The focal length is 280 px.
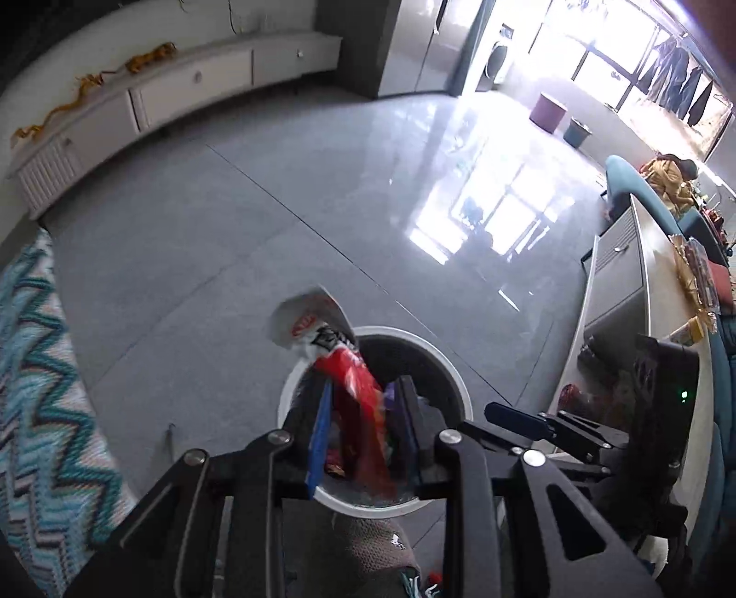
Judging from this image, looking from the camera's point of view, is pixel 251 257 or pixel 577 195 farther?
pixel 577 195

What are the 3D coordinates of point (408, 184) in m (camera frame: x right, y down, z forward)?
(0.166, -0.462, 0.966)

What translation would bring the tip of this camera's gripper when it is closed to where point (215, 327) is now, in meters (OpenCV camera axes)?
(-0.335, 0.006, 0.448)

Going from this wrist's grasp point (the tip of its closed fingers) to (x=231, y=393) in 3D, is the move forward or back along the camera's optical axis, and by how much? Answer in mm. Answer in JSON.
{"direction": "forward", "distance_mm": 389}

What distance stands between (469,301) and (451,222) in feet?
1.021

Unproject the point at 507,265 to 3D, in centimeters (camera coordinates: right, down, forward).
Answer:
(48.9, -15.0, 86.7)

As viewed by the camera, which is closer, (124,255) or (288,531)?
(288,531)

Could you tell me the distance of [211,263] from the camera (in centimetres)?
65.1

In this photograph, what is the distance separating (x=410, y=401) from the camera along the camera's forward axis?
97 millimetres

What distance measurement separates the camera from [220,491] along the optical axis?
0.060 metres

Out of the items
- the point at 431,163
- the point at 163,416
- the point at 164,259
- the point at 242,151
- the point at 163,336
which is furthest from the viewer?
the point at 431,163

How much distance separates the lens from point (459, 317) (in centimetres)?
72.4

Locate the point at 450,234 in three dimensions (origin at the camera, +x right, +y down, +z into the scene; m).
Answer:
(0.282, -0.243, 0.874)

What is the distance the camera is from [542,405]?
0.646 m

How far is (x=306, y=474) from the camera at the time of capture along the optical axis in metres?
0.065

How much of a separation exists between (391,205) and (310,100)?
3.086 feet

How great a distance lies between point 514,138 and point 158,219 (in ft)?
6.977

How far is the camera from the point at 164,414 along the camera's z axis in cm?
45.9

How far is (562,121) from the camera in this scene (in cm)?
200.7

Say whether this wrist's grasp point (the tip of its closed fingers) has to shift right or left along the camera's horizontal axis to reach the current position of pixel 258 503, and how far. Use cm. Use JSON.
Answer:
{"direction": "left", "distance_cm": 2.4}

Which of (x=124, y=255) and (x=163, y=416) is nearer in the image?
(x=163, y=416)

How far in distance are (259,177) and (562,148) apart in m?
2.641

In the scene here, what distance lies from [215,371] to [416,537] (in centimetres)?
55.9

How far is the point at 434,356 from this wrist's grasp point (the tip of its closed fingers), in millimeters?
282

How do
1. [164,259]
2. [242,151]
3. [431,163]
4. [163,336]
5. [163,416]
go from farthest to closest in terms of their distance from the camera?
[431,163] → [242,151] → [164,259] → [163,336] → [163,416]

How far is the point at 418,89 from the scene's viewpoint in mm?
1500

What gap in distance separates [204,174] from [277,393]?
2.638ft
